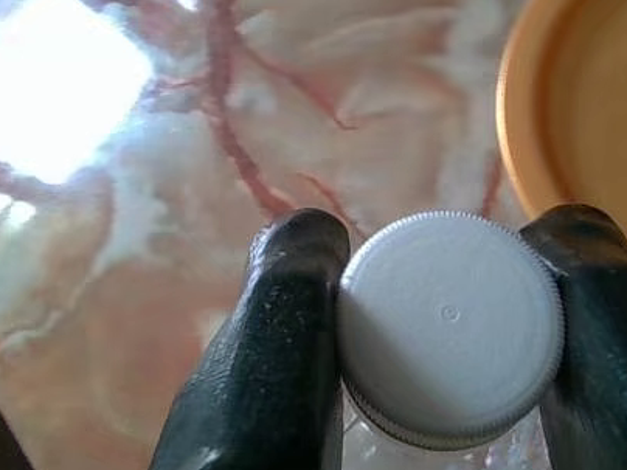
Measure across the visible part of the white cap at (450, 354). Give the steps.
Real span ≈ 2.9 cm
Edge pixels: (450, 213), (450, 449)
Span in the image = 449 - 213 = 236 px
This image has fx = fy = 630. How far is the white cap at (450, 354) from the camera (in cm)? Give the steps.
Distance from the camera = focal length × real span / span in the image = 630 × 2.9 / 236 = 7.7 cm
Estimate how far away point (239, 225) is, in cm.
24.8
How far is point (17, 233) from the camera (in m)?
0.28
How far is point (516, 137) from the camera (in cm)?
16.2
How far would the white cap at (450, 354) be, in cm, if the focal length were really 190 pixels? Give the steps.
Distance from the camera = focal length × real span / span in the image = 190 × 2.9 / 236 = 2.3 cm
